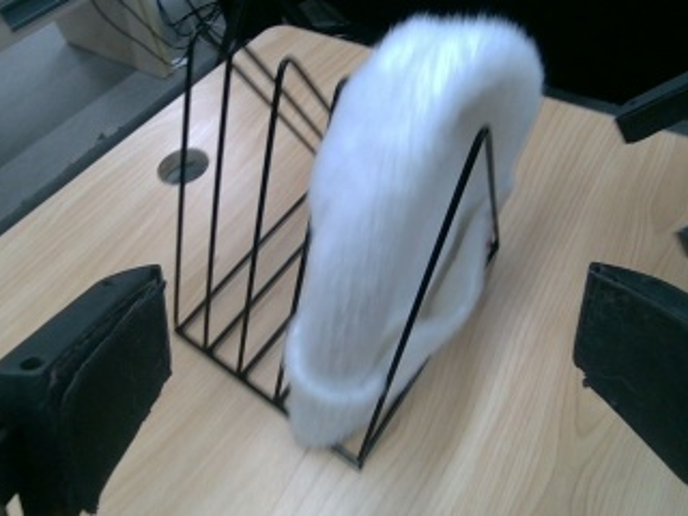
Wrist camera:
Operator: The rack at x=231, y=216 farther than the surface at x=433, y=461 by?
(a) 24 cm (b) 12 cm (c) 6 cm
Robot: b
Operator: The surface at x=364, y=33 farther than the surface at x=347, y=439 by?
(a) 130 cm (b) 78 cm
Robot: a
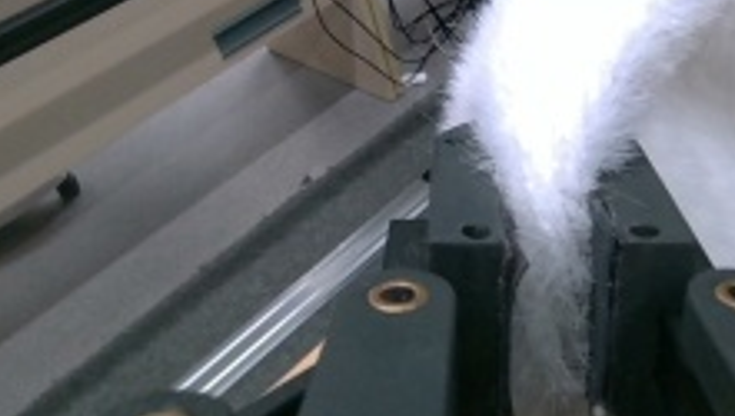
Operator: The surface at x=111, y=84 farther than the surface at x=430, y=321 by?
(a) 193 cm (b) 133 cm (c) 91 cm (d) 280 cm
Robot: b
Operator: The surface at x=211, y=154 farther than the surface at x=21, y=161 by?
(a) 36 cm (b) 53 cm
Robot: b
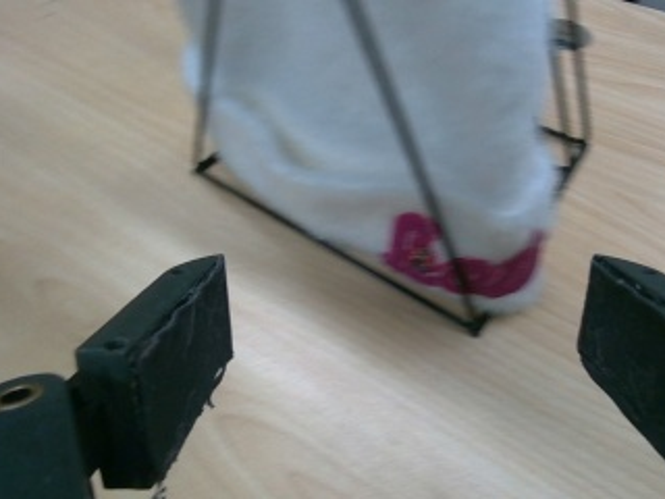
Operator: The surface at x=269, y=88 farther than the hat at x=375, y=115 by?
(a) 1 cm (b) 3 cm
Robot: b
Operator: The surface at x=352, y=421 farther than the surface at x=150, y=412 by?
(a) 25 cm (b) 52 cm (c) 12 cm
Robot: c
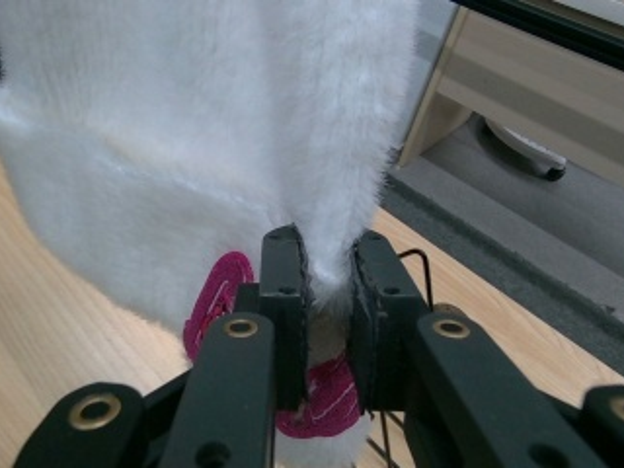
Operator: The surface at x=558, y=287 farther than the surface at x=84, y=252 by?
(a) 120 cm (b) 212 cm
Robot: a
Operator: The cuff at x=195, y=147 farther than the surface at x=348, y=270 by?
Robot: 3 cm
